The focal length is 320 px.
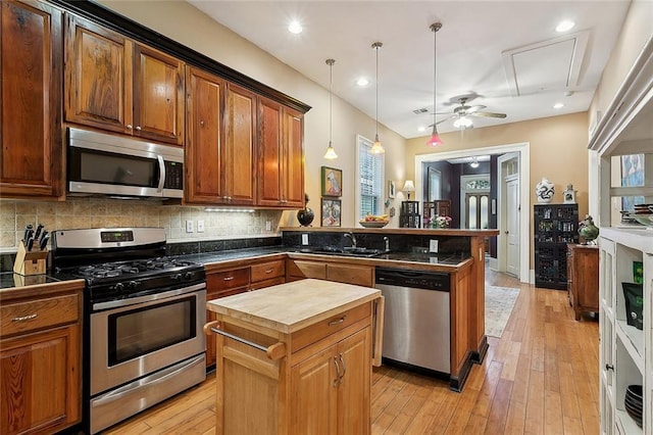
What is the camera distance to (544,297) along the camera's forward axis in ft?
16.9

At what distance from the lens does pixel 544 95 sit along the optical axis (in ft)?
16.9

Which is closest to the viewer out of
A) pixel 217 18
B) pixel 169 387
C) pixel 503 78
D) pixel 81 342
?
pixel 81 342

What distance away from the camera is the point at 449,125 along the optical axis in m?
6.72

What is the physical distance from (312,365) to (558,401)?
6.70 ft

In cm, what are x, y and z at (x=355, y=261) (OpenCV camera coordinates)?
(25, 39, 281)

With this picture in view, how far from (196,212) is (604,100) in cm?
527

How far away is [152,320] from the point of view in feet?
7.12

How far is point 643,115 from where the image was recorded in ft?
3.29

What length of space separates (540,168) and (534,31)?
3.46m

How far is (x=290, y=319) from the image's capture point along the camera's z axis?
122cm

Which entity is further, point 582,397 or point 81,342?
point 582,397

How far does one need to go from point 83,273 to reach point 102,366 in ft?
1.90

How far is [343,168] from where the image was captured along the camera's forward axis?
5324 millimetres

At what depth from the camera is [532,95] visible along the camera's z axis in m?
5.15

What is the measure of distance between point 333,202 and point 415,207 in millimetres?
3118

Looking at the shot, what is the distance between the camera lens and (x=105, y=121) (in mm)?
2232

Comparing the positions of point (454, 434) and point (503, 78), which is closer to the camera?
point (454, 434)

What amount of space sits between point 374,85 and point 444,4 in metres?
1.88

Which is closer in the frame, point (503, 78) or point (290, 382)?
point (290, 382)

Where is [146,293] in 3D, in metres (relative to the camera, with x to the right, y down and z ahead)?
(-1.17, 0.49, 2.10)

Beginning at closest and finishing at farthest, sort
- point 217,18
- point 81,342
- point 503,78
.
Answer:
point 81,342
point 217,18
point 503,78

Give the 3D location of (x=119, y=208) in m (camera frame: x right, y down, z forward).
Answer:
(-1.66, -0.07, 2.60)
